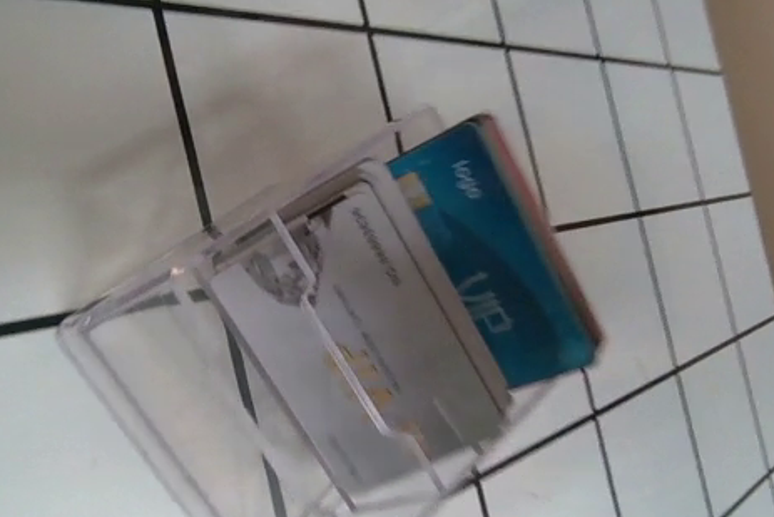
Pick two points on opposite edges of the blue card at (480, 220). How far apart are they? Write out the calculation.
True size ≈ 8.4 cm
Edge pixels: (435, 138), (564, 372)
Size in pixels = sqrt((564 - 435)^2 + (372 - 138)^2) = 267 px
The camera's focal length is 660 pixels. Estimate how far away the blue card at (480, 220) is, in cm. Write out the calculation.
Distance from the camera = focal length * true size / size in pixels = 660 * 8.4 / 267 = 20.8 cm
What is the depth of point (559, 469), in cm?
32.2
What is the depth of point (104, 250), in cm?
20.1
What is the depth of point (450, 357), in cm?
19.7
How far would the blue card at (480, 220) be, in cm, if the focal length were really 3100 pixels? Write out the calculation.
Distance from the camera = focal length * true size / size in pixels = 3100 * 8.4 / 267 = 97.5 cm
